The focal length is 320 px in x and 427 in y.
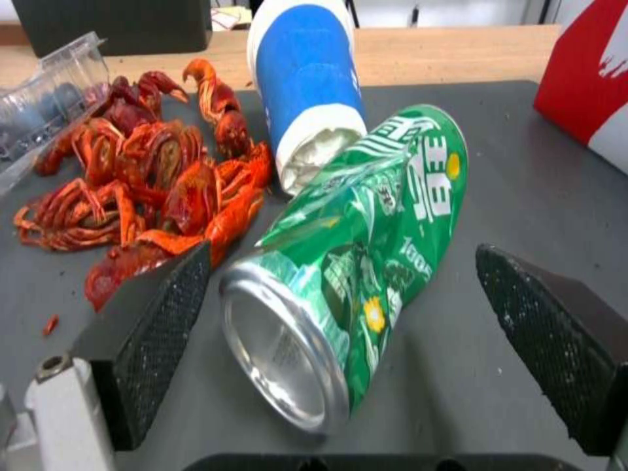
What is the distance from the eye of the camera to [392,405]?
0.428ft

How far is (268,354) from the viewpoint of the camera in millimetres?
121

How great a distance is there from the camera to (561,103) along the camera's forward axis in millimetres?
284

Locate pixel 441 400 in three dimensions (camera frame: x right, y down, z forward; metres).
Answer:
(0.052, 0.051, 0.132)

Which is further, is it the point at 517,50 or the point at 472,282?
the point at 517,50

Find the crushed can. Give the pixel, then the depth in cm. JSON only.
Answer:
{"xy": [357, 261], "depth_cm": 11.1}

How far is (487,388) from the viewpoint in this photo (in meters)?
0.134

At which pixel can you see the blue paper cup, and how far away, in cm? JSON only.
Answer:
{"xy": [307, 91], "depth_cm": 20.6}

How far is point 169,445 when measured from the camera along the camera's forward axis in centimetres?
12.2

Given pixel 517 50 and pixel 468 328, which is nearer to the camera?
pixel 468 328

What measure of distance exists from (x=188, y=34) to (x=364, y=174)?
0.420m

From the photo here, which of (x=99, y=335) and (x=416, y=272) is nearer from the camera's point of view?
(x=99, y=335)

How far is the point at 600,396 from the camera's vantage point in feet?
0.227

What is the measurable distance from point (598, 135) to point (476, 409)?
23.5cm

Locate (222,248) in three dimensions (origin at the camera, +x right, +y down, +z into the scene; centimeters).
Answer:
(-5.1, 0.4, 17.4)

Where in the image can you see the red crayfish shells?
(144, 177)

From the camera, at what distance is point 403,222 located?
0.466 ft

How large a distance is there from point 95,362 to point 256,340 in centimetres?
5.9

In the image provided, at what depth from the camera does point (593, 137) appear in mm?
258

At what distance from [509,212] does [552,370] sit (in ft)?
0.497
